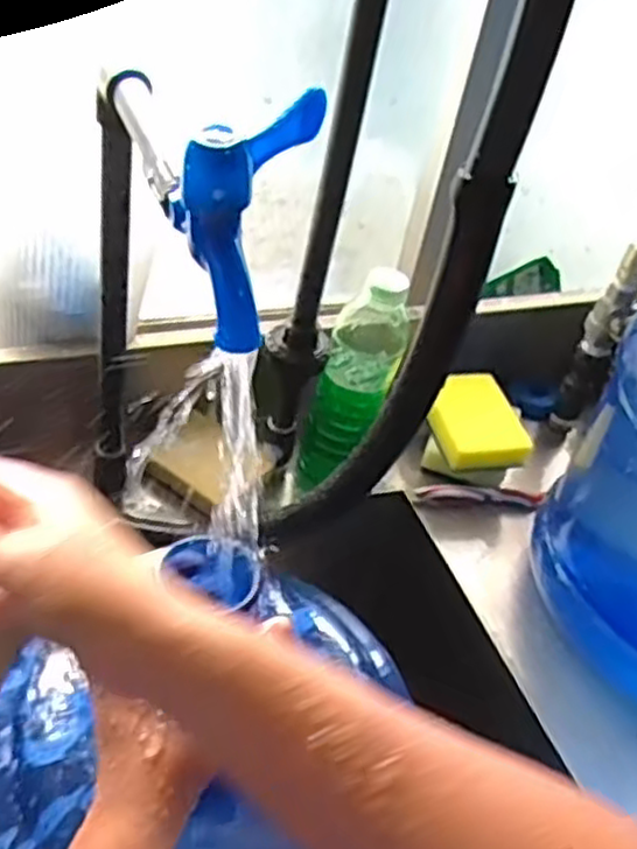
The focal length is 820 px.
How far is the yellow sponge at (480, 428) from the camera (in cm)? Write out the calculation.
Edge pixels: (429, 429), (526, 429)
True size ≈ 8.8 cm
Size in pixels = 526 - 429 = 97 px
Depth = focal length · true size / size in pixels = 820 · 8.8 / 97 = 74.4 cm
